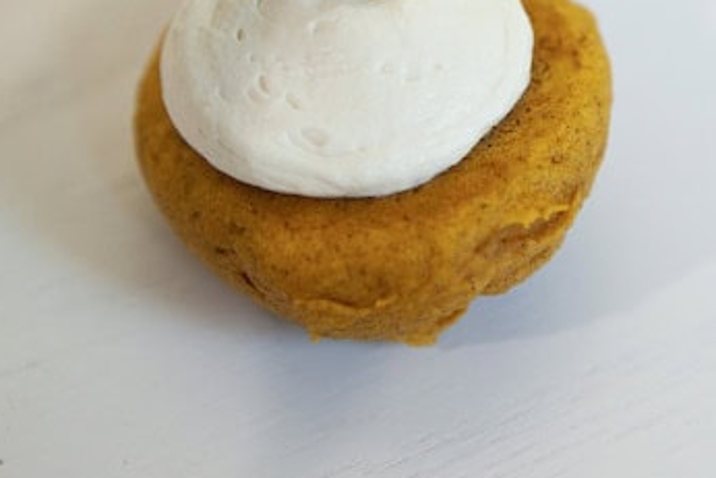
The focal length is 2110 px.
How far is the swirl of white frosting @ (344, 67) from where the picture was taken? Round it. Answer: 27 cm
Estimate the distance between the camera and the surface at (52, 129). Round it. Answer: 32 cm
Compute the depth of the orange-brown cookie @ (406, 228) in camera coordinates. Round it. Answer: 27 cm
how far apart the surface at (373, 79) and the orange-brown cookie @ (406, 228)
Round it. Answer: 2 cm
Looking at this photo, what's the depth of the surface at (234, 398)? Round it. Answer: 28 cm
